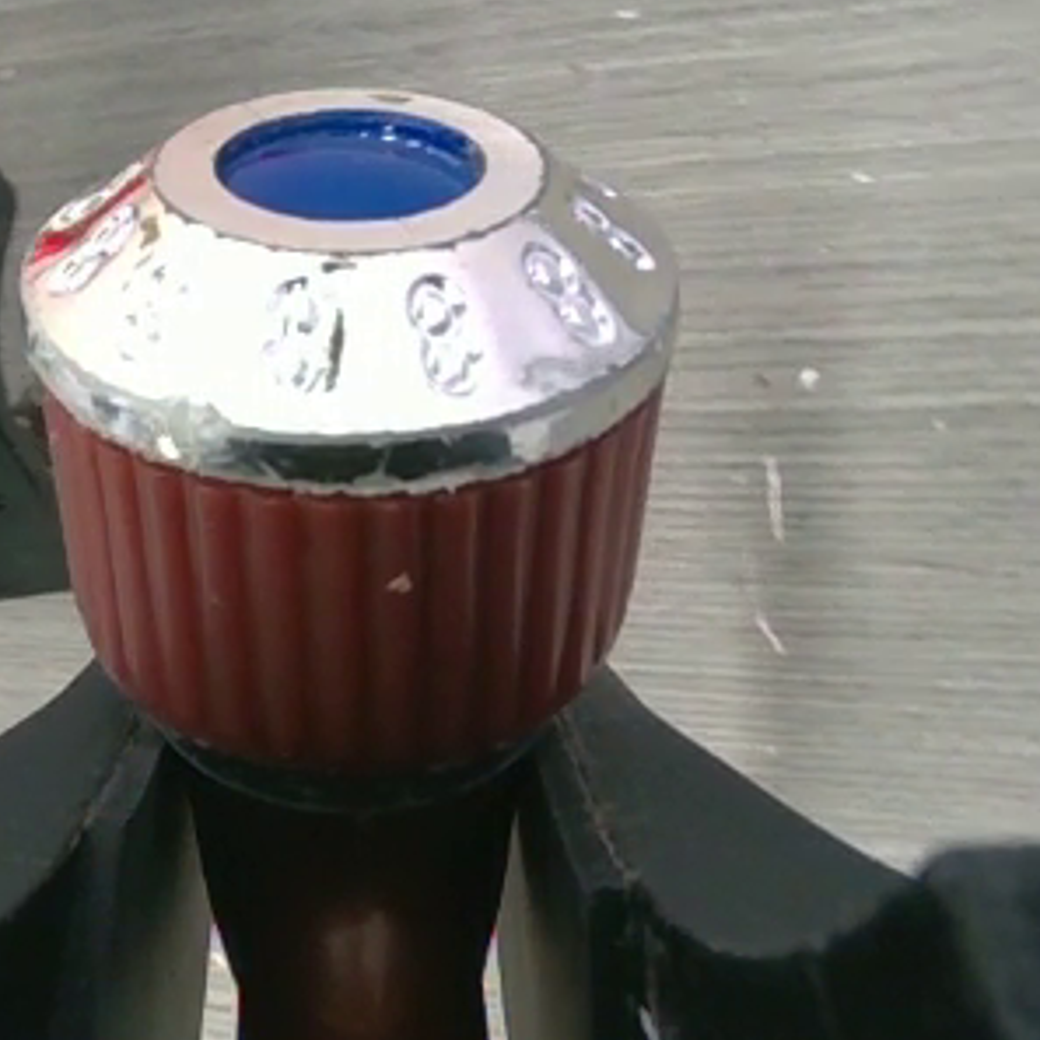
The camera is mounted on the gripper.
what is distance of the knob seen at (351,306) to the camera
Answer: Somewhere near 8 centimetres.
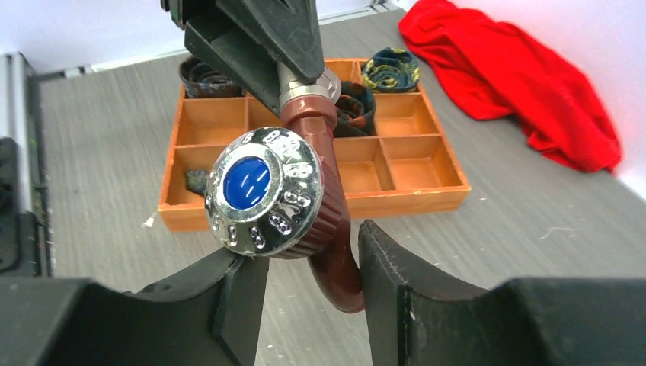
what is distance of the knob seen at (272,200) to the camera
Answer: Somewhere near 9 centimetres.
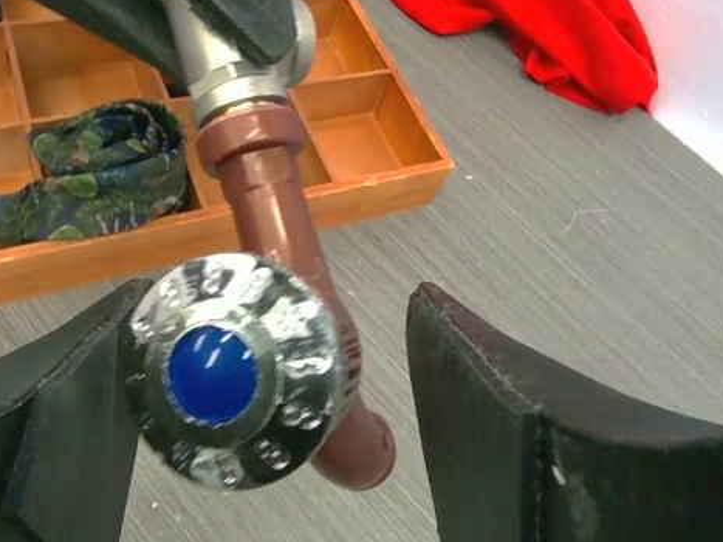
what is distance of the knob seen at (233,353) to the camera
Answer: Somewhere near 11 centimetres.
